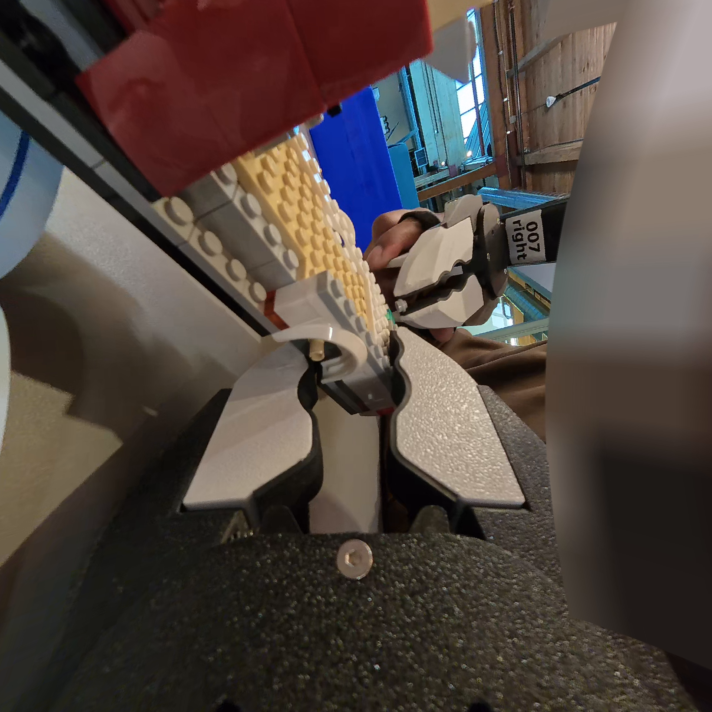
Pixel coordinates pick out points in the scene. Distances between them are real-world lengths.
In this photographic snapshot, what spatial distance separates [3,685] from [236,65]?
11.5cm

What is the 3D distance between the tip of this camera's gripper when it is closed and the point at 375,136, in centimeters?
40.3

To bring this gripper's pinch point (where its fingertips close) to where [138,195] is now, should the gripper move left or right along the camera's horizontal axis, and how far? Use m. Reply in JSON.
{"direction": "left", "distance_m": 0.037}

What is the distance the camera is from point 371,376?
0.363ft

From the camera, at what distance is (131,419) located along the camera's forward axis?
92 mm

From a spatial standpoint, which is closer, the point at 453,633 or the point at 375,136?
the point at 453,633

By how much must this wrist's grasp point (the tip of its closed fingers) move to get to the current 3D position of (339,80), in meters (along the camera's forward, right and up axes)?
(-0.101, -0.002, 0.030)

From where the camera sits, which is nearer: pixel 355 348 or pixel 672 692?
pixel 672 692

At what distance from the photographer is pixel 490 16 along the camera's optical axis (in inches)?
176.60

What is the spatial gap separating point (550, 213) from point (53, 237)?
27.6cm

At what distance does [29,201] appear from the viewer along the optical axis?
0.057m

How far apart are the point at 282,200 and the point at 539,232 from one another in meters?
0.230

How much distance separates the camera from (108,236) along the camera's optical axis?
0.328ft

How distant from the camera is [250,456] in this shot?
7.2 centimetres

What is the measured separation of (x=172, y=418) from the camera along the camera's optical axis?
10.6 centimetres

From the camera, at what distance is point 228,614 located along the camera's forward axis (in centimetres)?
4.4

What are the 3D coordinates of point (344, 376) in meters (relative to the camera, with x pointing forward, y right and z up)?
(0.109, -0.004, -0.008)

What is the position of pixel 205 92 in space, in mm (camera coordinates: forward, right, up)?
(42, -21, 37)

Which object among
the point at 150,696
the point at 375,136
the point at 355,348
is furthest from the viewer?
the point at 375,136

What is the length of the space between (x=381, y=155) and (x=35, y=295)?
17.75 inches

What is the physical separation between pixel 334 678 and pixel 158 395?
0.096 m

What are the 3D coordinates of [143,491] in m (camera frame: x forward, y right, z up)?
(0.064, -0.046, -0.029)

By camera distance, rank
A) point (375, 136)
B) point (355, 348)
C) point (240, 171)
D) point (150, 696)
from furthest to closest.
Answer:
1. point (375, 136)
2. point (355, 348)
3. point (240, 171)
4. point (150, 696)

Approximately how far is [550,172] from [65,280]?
235.54 inches

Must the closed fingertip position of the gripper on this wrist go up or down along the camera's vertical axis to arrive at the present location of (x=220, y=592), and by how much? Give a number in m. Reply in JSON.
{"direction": "down", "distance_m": 0.046}

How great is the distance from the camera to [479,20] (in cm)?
455.2

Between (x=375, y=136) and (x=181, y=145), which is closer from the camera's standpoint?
(x=181, y=145)
